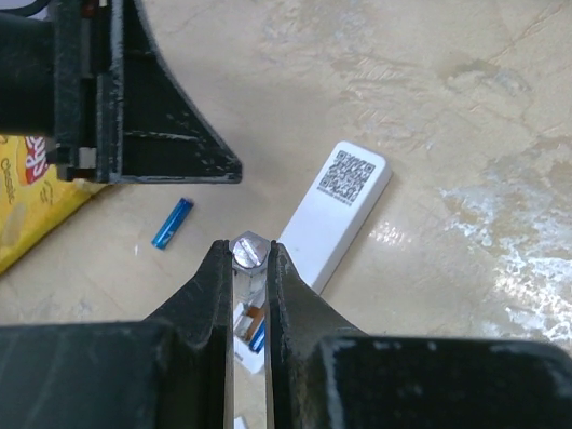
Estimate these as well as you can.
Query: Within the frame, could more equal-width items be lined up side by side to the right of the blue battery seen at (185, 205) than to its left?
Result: Yes.
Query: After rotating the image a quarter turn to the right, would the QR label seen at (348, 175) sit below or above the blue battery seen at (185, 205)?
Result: Below.
